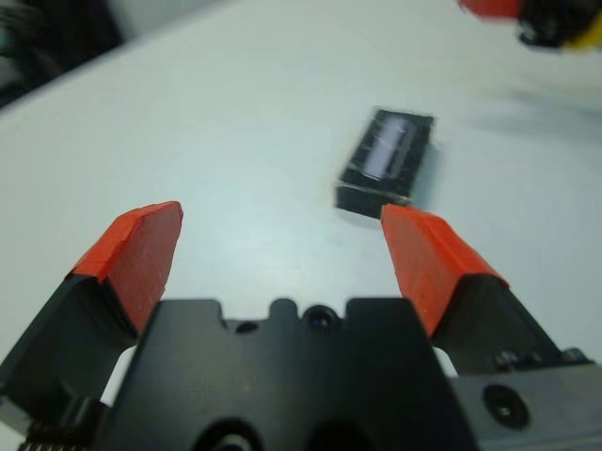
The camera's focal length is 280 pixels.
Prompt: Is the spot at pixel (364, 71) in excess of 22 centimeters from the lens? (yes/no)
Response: Yes

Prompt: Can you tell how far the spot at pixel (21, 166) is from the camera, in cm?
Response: ~30.5 centimeters

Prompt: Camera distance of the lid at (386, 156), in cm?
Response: ~22.8 centimeters

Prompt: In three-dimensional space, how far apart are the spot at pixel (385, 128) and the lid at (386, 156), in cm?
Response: ~4.1 centimeters

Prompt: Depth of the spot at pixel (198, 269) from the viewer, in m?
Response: ~0.204 meters

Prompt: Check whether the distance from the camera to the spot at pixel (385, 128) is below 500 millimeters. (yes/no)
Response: Yes

